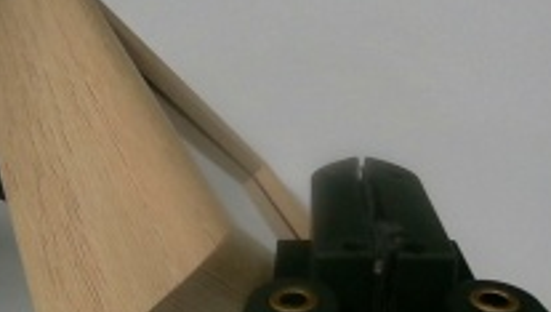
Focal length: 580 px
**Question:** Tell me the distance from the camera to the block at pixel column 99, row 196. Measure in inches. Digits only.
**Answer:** 3.4

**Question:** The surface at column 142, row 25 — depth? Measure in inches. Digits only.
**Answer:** 14.5

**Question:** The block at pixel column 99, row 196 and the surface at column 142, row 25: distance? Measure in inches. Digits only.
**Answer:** 11.8

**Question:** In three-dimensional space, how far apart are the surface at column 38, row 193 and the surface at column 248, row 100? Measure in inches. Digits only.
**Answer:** 8.2

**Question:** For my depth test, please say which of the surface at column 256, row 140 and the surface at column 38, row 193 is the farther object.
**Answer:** surface at column 256, row 140

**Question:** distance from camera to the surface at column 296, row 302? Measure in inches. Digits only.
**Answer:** 2.9

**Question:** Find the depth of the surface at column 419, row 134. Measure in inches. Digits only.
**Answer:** 10.2

